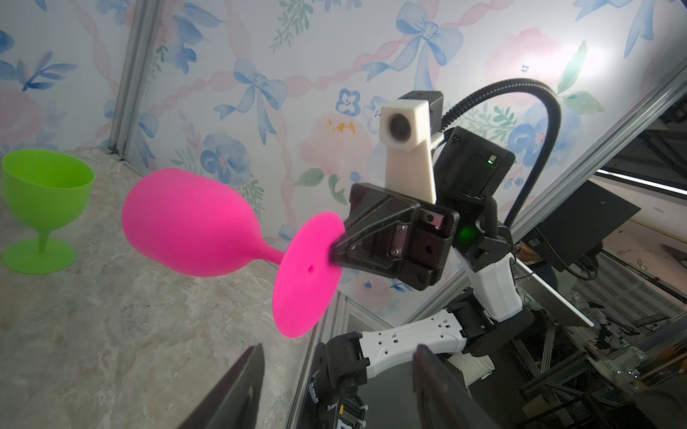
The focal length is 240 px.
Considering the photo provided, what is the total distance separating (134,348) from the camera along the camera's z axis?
382 millimetres

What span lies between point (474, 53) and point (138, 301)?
801 mm

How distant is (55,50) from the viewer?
47.3 centimetres

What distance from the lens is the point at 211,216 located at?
0.163 meters

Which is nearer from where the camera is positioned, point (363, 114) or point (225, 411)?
point (225, 411)

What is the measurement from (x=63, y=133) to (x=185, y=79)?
29.5 centimetres

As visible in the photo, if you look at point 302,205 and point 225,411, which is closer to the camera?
point 225,411

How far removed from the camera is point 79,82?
0.538 meters

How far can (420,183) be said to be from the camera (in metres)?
0.209

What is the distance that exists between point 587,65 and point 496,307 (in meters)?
0.507

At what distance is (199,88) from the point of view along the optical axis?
0.626m

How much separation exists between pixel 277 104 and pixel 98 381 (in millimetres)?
585

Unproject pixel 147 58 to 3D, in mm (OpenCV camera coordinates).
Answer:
(-480, -385, 609)

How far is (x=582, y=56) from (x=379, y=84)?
0.407m

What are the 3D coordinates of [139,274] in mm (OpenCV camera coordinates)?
(-385, 98, 468)

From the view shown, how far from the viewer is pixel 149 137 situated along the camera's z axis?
69.3 cm

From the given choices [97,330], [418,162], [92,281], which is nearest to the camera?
[418,162]

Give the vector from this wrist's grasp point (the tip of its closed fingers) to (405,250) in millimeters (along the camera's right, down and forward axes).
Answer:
(60, -26, 116)

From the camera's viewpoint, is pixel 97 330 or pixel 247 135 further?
pixel 247 135

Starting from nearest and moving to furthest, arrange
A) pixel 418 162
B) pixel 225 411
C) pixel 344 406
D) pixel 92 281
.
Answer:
pixel 225 411 < pixel 418 162 < pixel 92 281 < pixel 344 406

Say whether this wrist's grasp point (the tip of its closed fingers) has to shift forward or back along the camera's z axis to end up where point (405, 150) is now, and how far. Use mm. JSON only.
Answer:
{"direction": "forward", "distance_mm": 97}

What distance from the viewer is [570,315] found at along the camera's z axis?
2.481 feet

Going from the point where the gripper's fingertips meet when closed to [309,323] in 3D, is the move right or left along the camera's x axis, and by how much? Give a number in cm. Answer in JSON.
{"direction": "left", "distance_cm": 1.9}

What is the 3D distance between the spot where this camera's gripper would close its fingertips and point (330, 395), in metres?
0.458

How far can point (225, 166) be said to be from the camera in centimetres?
69.3

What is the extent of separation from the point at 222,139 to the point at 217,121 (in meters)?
0.045

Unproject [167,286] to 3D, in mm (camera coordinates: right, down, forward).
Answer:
(-342, 123, 485)
